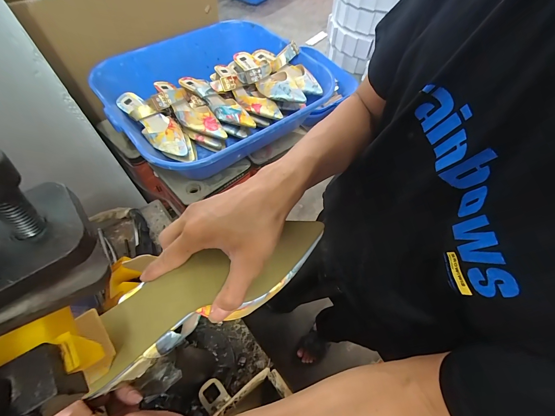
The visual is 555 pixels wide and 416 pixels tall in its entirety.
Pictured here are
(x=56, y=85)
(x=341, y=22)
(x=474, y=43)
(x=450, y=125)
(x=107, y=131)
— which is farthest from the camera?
(x=341, y=22)

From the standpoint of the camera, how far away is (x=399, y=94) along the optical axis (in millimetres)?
286

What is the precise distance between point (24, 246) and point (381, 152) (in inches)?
11.38

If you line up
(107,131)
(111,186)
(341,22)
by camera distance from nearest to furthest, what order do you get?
(111,186) → (107,131) → (341,22)

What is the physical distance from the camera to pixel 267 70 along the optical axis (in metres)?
0.747

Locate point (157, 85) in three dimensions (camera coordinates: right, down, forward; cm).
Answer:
(-34.3, -35.2, 77.0)

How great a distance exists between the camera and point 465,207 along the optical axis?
22.2cm

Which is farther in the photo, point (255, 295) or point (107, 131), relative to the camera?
point (107, 131)

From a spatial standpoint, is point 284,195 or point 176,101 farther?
point 176,101

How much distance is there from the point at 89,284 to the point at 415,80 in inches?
11.69

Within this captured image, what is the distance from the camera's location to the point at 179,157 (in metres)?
0.702

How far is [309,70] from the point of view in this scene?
0.808 metres

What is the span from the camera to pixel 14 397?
124mm

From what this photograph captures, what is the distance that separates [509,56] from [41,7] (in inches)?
45.29

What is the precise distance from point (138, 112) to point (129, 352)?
26.05 inches

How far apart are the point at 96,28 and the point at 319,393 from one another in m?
1.204

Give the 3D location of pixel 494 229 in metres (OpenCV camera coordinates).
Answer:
(0.155, 0.016, 0.193)

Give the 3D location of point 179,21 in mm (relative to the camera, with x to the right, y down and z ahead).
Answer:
(-335, -643, 924)

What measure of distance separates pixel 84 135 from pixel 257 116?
42.5 cm

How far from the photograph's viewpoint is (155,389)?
0.331 meters

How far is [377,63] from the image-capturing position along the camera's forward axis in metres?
0.322

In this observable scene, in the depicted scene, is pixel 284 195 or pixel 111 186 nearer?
pixel 284 195

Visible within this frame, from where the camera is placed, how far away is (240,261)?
230 millimetres
